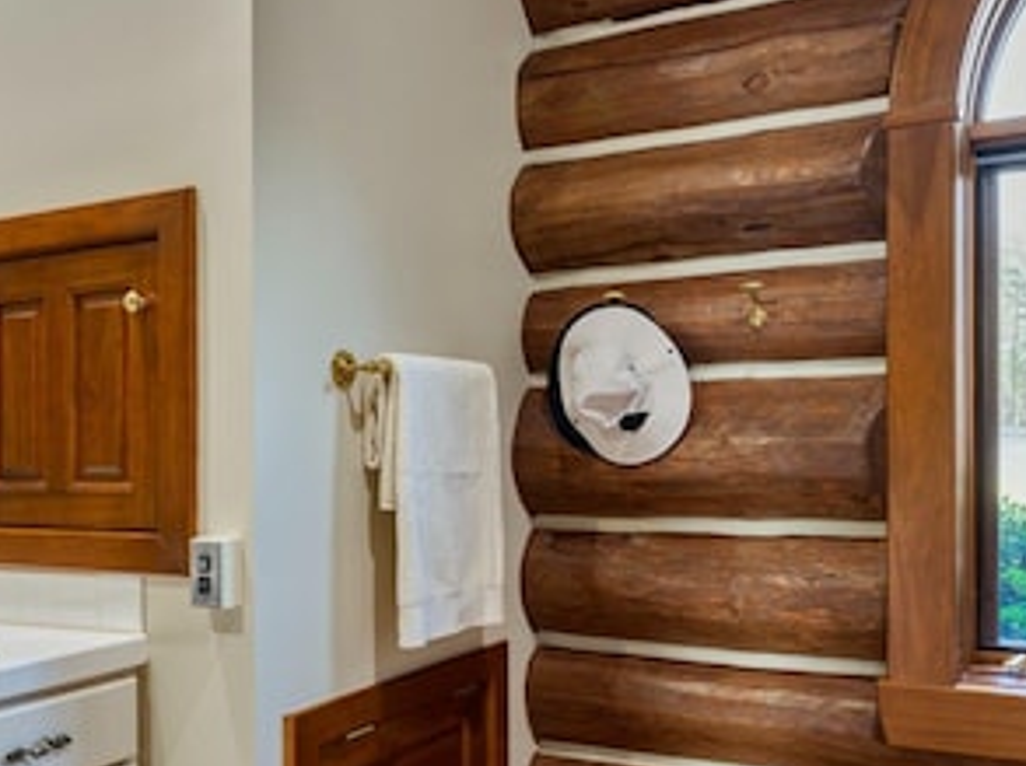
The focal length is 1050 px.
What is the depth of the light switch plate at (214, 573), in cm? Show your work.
Endpoints: (214, 535), (214, 611)
True size ≈ 14.0 cm
Apparent size = 611 - 535 = 76 px
Depth = focal length · true size / apparent size = 1050 · 14.0 / 76 = 193.4 cm
